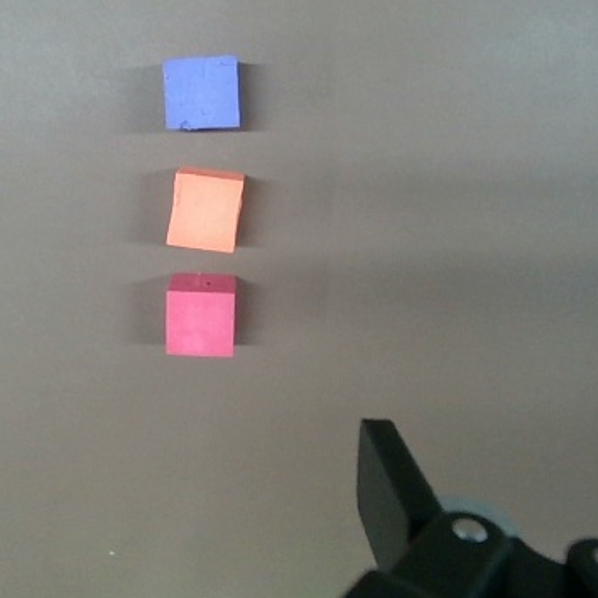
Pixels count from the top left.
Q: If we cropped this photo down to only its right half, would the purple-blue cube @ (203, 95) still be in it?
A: No.
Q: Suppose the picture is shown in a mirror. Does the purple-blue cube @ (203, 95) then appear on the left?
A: No.
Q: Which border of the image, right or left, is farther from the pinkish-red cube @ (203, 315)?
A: Right.
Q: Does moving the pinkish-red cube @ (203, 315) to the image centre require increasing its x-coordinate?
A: Yes.
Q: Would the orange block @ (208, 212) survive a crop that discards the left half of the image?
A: No.
